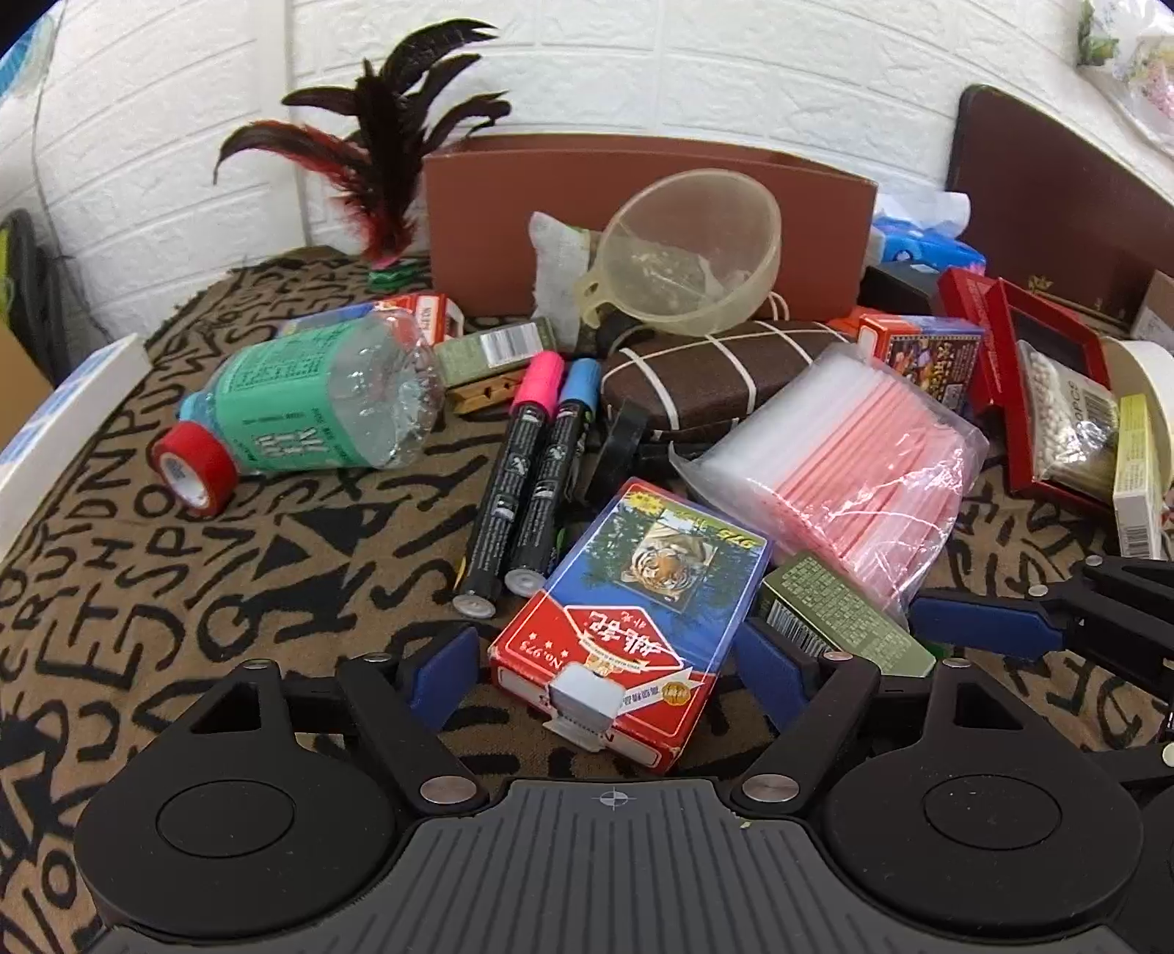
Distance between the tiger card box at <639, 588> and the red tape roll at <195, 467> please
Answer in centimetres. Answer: 20.4 centimetres
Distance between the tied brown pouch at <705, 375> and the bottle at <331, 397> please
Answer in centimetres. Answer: 15.4 centimetres
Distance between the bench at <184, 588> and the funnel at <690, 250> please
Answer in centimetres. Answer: 28.7 centimetres
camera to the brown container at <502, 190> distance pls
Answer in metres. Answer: 0.268 metres
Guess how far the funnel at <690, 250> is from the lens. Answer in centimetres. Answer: 26.8 centimetres
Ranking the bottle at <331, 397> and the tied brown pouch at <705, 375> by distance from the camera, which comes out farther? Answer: the tied brown pouch
